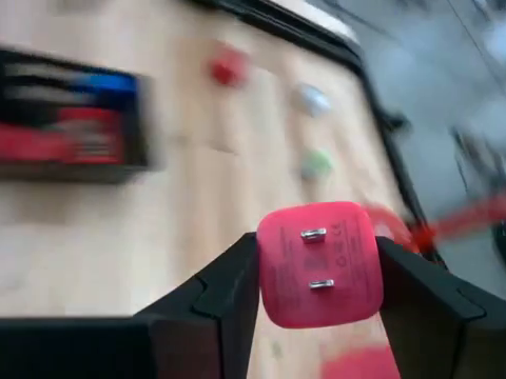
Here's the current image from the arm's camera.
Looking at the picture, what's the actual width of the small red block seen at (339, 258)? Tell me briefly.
Around 3.2 centimeters across.

